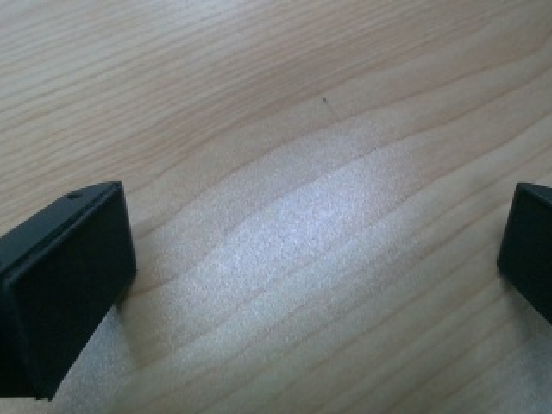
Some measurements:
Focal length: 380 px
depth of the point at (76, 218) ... 69 mm
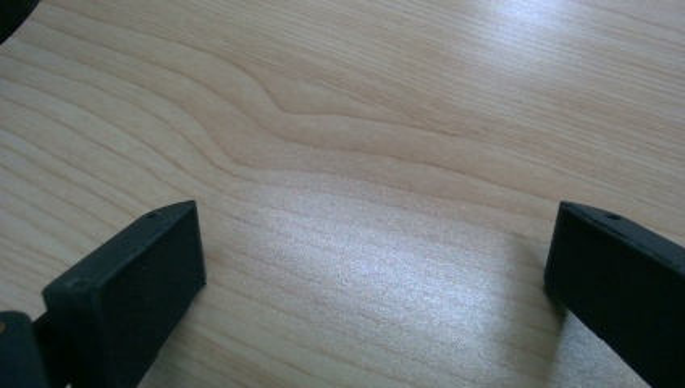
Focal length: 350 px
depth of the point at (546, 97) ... 126 mm
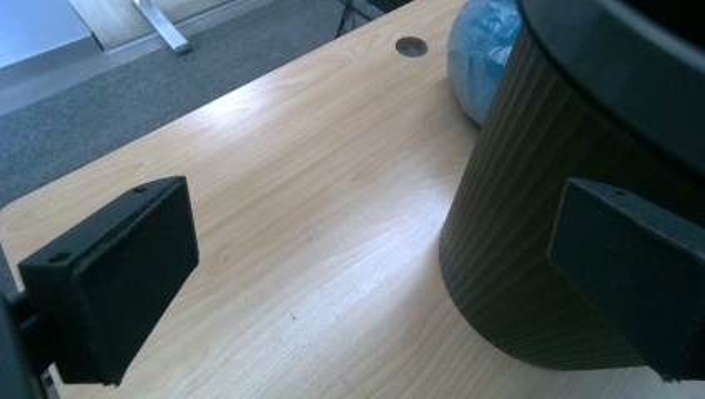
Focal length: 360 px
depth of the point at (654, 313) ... 67 mm
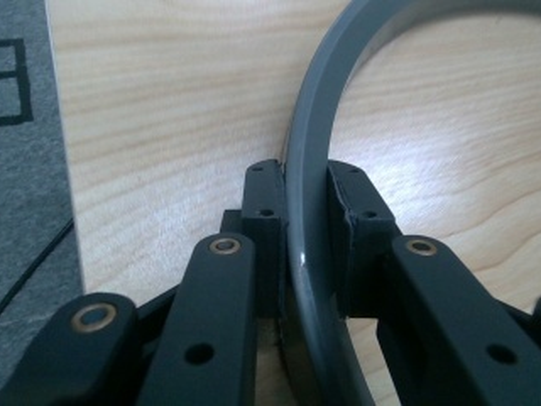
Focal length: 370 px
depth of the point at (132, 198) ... 110 mm
